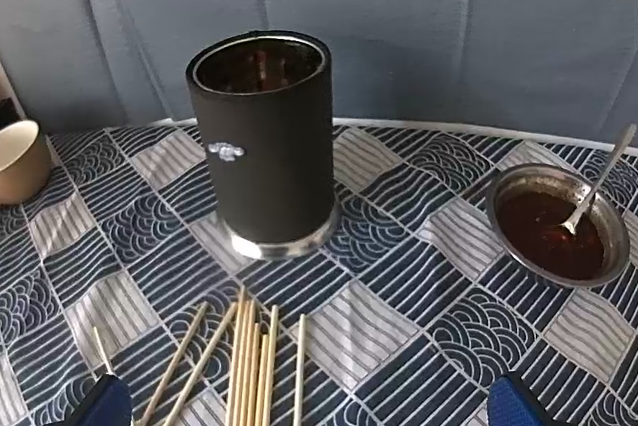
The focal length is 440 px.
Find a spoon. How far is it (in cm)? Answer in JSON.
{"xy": [630, 130], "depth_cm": 36.5}
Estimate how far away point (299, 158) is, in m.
0.324
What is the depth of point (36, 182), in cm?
45.8
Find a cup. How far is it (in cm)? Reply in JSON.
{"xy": [14, 163], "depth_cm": 41.5}
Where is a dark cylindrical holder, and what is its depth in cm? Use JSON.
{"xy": [278, 176], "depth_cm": 32.8}
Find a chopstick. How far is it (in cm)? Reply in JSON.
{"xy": [298, 397], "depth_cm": 30.9}
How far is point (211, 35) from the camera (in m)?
0.426
